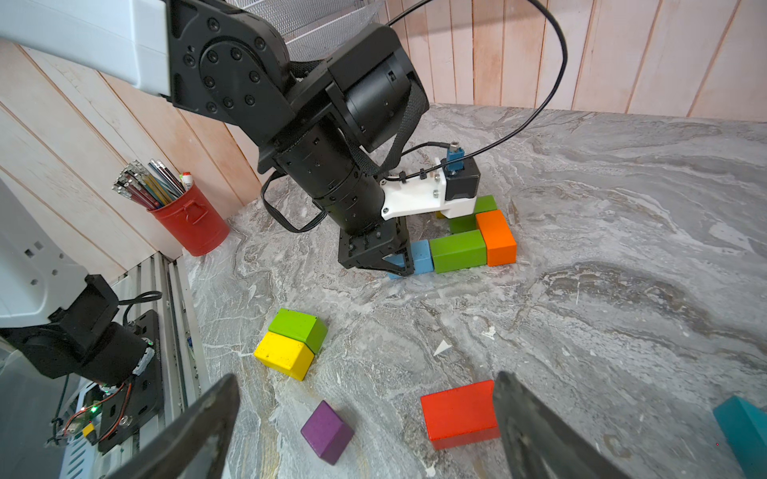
the purple cube horizontal side vs hand ... left
fingertip offset to the red block ... 7 centimetres to the right, 11 centimetres down and 6 centimetres forward
the blue brick at pixel (419, 248) separation from fingertips ... 25 centimetres
the purple cube depth value ... 22 centimetres
